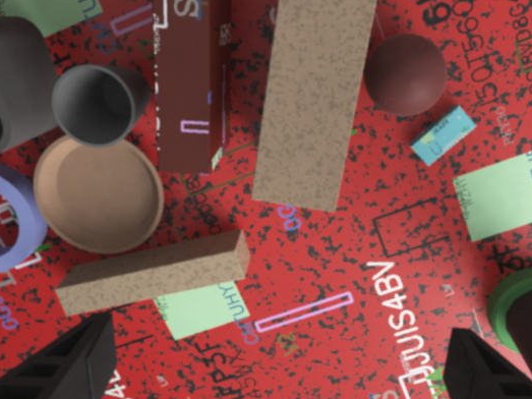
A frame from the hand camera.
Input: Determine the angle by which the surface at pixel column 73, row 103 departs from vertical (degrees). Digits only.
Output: 7
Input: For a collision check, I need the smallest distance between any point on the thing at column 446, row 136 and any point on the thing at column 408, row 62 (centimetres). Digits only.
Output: 2.7
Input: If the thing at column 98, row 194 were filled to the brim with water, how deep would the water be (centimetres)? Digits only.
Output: 1.4
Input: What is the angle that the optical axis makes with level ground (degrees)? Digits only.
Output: 69
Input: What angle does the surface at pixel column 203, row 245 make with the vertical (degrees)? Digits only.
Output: 0
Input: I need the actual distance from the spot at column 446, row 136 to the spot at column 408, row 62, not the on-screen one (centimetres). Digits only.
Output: 9.9
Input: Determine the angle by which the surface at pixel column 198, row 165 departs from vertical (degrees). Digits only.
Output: 90
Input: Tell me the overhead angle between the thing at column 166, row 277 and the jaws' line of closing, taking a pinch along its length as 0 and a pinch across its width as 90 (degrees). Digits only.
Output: 17
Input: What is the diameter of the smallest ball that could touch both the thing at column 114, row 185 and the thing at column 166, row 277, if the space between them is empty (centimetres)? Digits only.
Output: 1.1
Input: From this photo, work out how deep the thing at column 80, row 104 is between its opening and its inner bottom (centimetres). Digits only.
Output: 6.9
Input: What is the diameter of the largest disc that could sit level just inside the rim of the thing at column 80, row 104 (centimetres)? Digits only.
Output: 5.9
